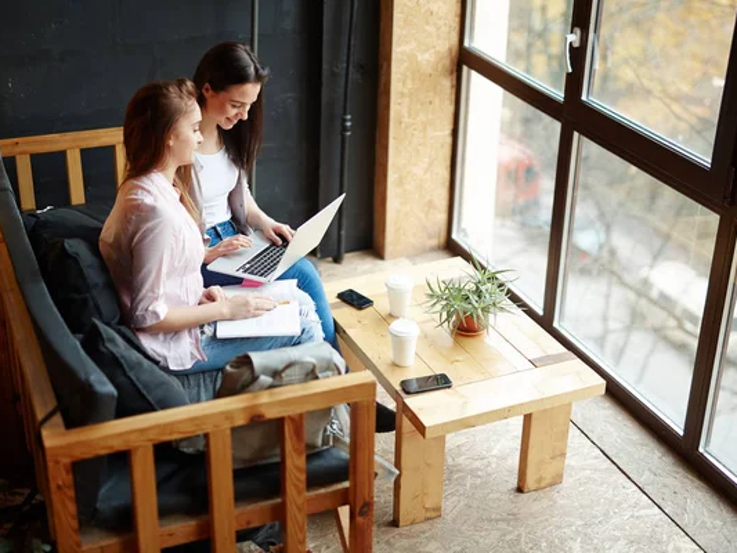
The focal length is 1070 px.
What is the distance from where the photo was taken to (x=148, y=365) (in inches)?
96.0

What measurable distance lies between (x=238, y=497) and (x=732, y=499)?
1.58 metres

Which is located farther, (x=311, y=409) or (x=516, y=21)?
(x=516, y=21)

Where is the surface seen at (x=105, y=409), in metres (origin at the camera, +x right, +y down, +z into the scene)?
(-0.55, 0.28, 2.21)

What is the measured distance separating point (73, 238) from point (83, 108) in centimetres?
120

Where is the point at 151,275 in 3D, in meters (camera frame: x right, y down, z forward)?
(-0.55, 0.00, 2.69)

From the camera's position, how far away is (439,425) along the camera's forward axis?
284cm

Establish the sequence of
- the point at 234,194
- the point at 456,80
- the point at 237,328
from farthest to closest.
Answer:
the point at 456,80
the point at 234,194
the point at 237,328

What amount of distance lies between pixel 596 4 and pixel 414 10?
94 centimetres

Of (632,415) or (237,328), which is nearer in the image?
(237,328)

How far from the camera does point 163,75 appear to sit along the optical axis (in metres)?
4.00

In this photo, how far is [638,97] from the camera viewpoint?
134 inches

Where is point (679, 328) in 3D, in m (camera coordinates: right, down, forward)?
(0.99, 0.17, 3.41)

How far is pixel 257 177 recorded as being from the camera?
14.3 feet

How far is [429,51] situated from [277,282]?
1.52 meters

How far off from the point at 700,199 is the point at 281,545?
5.16 feet

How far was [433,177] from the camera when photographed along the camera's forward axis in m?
4.58

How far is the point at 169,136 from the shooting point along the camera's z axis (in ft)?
9.00

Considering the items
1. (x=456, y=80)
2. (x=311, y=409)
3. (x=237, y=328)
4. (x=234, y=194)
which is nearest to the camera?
(x=311, y=409)

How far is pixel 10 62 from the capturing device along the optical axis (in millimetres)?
3717

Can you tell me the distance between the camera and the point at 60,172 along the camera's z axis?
395 cm

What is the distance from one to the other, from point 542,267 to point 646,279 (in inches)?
25.5
